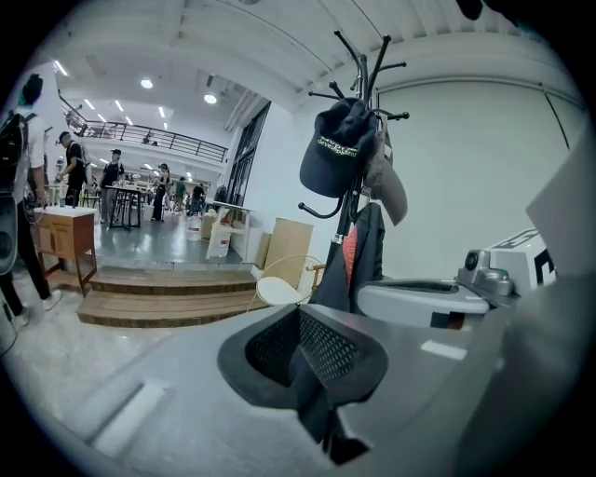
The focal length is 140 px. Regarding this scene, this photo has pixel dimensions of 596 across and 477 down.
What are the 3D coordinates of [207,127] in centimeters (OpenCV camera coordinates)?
(-349.4, -417.3, 401.9)

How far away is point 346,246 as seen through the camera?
8.39 inches

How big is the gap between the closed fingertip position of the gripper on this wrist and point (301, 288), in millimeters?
1253

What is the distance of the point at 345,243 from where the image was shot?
0.22m

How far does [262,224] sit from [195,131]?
5238 millimetres

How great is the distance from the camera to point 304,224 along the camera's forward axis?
1.38 meters

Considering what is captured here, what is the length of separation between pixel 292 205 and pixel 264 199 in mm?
724

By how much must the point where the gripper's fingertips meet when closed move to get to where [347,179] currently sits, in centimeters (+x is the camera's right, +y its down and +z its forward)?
(10.3, -18.0, 18.4)

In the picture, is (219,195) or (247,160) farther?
(219,195)

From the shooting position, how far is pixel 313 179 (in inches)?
11.53

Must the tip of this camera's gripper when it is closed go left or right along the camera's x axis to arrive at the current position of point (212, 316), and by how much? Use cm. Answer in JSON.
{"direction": "left", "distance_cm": 74.3}

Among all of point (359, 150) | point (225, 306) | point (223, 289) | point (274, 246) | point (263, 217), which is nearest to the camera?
point (359, 150)

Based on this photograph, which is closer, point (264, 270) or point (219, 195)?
point (264, 270)

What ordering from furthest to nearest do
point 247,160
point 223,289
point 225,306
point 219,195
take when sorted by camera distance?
point 219,195
point 247,160
point 223,289
point 225,306

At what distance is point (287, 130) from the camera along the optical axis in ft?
6.09

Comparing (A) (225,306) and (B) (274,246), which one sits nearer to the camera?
(A) (225,306)

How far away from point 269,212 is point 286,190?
41.4 cm

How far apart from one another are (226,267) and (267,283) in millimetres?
930

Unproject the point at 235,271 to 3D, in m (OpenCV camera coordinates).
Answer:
(-0.846, 0.481, 1.759)

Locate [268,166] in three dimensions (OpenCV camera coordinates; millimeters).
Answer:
(-480, -1126, 2114)

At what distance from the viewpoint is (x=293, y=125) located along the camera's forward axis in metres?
1.75

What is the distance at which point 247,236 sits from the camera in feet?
6.07

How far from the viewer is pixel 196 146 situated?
13.179ft

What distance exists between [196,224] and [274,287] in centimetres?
215.7

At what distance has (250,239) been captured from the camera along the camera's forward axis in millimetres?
1887

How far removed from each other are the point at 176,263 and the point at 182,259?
135 millimetres

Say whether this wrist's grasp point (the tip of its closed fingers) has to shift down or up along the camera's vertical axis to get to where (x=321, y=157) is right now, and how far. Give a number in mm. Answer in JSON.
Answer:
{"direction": "up", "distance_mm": 217}
